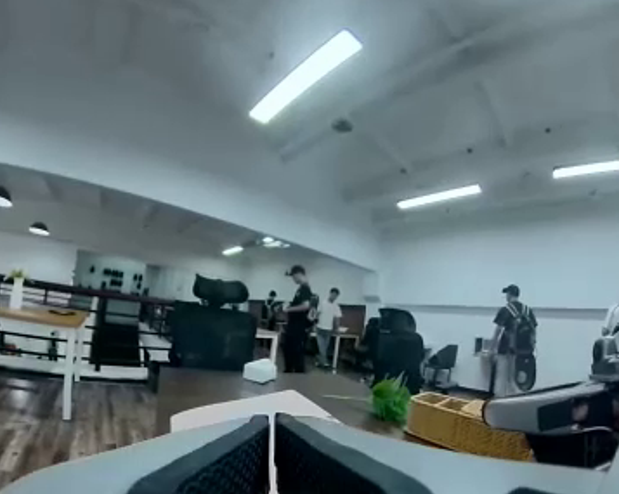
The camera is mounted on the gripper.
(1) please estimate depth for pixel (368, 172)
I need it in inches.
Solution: 168.8 inches
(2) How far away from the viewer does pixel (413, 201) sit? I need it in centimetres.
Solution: 372.3 centimetres
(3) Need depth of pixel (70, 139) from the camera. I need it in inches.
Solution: 82.1 inches
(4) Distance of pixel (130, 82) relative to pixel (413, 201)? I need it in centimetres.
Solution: 403.3 centimetres
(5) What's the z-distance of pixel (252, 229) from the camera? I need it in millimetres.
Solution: 3533 millimetres
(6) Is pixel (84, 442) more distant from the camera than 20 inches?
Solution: yes
